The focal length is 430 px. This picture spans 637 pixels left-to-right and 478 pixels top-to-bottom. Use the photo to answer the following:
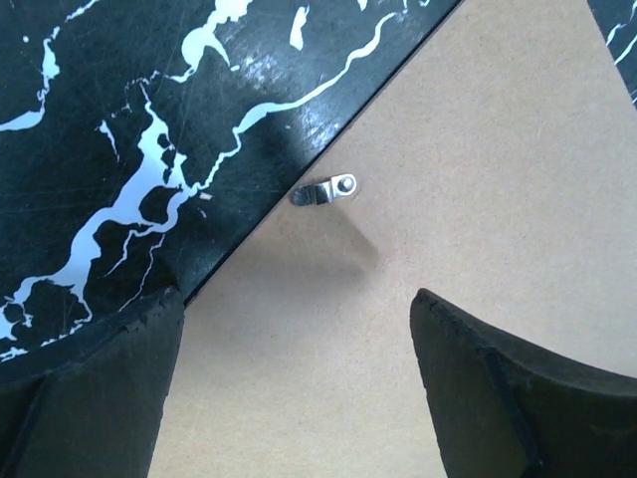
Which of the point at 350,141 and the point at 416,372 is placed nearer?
the point at 350,141

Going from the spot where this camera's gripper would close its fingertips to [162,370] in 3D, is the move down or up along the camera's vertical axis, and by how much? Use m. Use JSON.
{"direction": "down", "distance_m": 0.019}

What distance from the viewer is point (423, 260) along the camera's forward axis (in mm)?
175

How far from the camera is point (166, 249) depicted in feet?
0.461

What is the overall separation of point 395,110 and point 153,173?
0.081m

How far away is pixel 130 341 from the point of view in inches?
3.94

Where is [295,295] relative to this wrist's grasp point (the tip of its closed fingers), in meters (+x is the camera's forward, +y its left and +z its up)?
(0.014, 0.001, -0.002)

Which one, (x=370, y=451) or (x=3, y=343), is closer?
(x=3, y=343)

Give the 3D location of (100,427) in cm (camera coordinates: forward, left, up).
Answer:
(8.5, 4.5, -3.9)

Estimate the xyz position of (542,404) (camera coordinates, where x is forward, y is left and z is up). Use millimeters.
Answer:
(69, -36, -26)

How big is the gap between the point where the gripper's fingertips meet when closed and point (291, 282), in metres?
0.012

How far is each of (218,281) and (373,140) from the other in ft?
0.238

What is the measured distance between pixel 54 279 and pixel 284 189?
0.079 m

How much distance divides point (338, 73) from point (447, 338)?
0.280ft

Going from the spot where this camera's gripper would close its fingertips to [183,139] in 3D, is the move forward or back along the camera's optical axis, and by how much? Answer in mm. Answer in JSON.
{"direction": "back", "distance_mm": 20}

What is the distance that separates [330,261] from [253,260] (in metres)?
0.029

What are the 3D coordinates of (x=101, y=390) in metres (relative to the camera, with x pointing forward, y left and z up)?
(0.086, 0.045, -0.031)

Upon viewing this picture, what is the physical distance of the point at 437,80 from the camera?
0.146m

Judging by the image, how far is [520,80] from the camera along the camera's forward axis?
155 mm

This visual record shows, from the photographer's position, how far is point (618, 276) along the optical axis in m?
0.216

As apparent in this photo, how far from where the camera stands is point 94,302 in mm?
140

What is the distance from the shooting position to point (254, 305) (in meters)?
0.159

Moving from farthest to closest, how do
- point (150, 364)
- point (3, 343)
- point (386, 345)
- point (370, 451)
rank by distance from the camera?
point (370, 451), point (386, 345), point (3, 343), point (150, 364)

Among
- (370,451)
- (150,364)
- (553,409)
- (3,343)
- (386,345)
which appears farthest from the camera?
(370,451)

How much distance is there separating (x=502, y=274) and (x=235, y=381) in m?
0.123

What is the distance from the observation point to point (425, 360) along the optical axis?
131mm
